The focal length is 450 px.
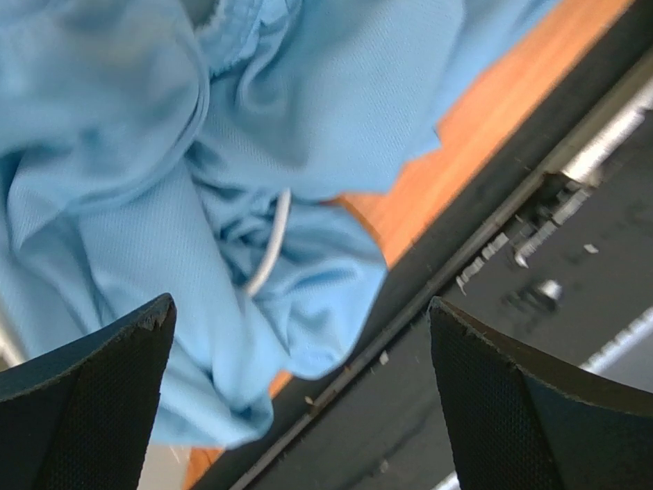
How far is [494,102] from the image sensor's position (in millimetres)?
239

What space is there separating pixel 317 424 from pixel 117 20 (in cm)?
28.4

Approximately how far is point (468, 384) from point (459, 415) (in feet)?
0.04

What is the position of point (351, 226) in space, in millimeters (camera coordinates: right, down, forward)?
(13, -10, 244)

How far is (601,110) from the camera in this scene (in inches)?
9.71

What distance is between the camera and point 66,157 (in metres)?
0.16

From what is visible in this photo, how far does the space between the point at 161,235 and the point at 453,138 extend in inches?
6.23

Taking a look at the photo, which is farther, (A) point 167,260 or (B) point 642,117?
(B) point 642,117

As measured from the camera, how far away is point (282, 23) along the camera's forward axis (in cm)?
19.4

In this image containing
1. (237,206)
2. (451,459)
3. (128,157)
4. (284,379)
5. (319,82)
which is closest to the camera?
(128,157)

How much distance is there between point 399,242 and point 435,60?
0.11 meters

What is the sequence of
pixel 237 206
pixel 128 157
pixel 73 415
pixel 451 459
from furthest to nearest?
pixel 451 459
pixel 237 206
pixel 128 157
pixel 73 415

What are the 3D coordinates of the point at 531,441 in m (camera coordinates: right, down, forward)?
(0.037, 0.036, 0.083)

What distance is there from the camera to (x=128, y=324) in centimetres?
11.1

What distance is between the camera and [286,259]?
238 mm

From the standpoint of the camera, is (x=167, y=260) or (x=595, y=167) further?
(x=595, y=167)

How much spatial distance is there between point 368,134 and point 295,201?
0.06 metres

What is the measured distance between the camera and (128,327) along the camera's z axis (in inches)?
4.27

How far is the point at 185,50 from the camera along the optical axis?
0.462 feet

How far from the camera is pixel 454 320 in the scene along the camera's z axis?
125mm

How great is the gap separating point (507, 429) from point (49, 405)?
86 millimetres

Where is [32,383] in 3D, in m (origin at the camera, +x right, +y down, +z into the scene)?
(-0.051, 0.024, 0.074)

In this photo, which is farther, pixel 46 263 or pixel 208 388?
pixel 208 388
